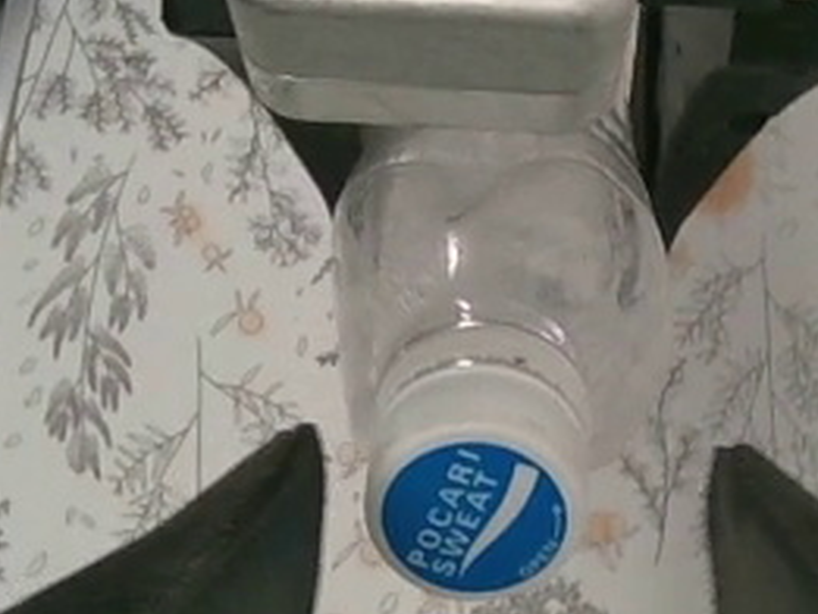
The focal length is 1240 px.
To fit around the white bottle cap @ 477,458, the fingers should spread 0.028m.
